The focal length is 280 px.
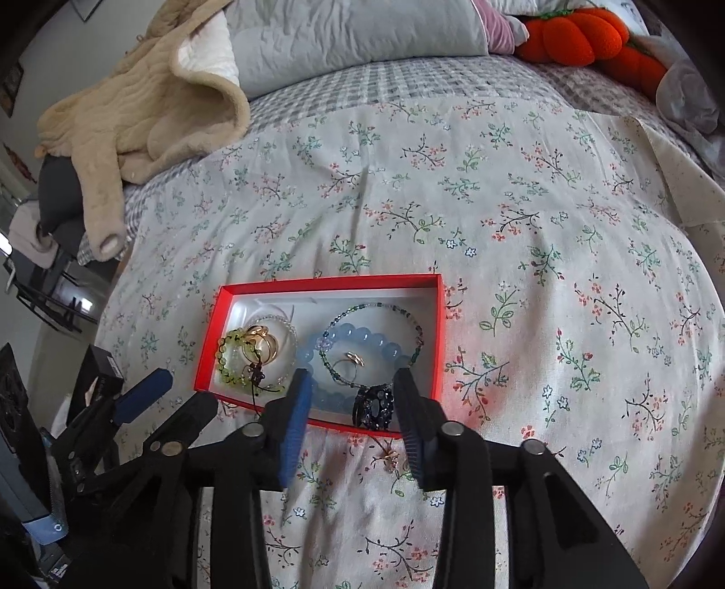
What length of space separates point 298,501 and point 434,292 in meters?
0.189

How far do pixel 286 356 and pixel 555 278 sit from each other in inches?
8.61

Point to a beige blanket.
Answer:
(150, 104)

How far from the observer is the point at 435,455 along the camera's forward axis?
71 mm

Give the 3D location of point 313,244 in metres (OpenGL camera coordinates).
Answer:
(-0.042, 0.063, -0.277)

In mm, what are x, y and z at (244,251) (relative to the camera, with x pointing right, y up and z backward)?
(-134, 67, -315)

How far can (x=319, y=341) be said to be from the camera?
0.601ft

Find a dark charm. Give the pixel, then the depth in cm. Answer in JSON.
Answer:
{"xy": [375, 405], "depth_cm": 14.0}

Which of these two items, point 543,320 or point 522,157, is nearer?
point 543,320

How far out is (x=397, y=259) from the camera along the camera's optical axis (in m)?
0.236

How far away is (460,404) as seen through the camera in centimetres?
17.6

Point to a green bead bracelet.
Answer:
(228, 351)

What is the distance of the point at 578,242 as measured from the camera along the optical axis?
0.604 ft

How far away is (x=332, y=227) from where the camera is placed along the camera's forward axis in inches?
11.14

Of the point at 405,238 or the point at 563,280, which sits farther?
the point at 405,238

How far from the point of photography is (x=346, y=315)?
0.616ft

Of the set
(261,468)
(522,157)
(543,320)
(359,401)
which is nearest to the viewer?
(261,468)

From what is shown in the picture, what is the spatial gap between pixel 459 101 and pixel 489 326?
0.304 meters

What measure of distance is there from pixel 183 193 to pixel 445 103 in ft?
1.613

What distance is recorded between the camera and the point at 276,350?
0.204 m

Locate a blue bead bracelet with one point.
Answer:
[362,340]
